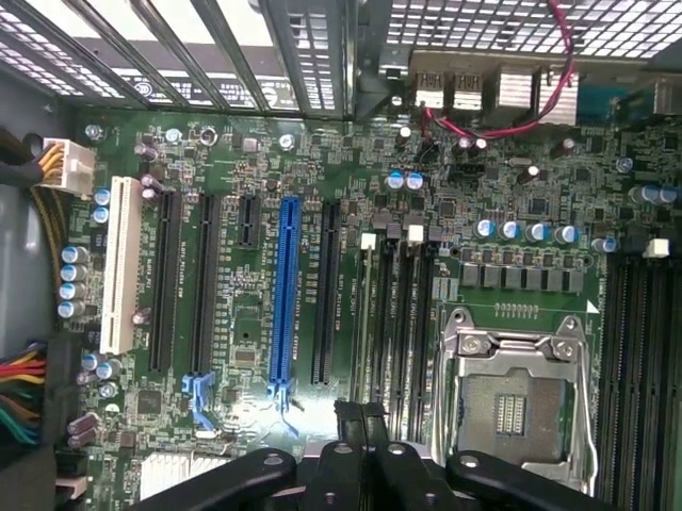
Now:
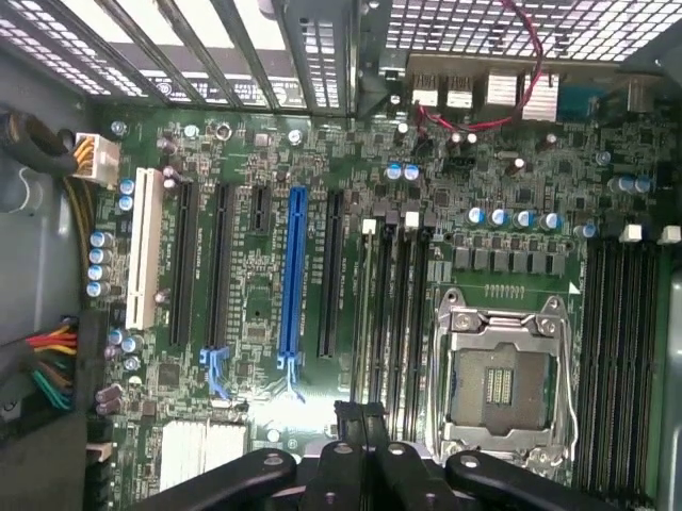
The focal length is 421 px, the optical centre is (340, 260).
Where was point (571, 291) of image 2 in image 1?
[589, 310]
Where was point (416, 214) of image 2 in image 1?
[420, 227]
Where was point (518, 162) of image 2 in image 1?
[532, 170]
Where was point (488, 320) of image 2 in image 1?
[499, 343]
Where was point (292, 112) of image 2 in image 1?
[284, 114]
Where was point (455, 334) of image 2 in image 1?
[463, 359]
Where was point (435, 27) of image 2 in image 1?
[442, 19]
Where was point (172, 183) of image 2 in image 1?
[151, 193]
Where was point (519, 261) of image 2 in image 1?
[533, 278]
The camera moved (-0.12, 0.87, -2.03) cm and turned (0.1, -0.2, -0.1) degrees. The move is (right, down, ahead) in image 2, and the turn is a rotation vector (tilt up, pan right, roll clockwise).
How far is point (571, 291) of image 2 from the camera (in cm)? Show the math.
Match in image 1: (589, 310)
Lens distortion: small
Corrected for the turn = (589, 310) rotated by (-0.1, 0.2, 0.1) degrees = (591, 311)
Parallax in x = 591 − 571 = 20 px
Pixels from centre = 591 − 340 = 251 px
Depth = (focal length × move right − pixels from centre × move ahead) ÷ parallax = (421 × (-0.12) − 251 × (-2.03)) ÷ 20 = (-50.52 − (-509.53)) ÷ 20 = 459.01 ÷ 20 = 23.0 cm
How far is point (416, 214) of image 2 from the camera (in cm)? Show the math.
Match in image 1: (420, 227)
Lens distortion: small
Corrected for the turn = (420, 227) rotated by (-0.1, 0.2, 0.1) degrees = (422, 228)
Parallax in y = 228 − 214 = 14 px
Pixels from centre = 228 − 260 = -32 px
Depth = (focal length × move down − pixels from centre × move ahead) ÷ parallax = (421 × 0.87 − (-32) × (-2.03)) ÷ 14 = (366.27 − 64.96) ÷ 14 = 301.31 ÷ 14 = 21.5 cm
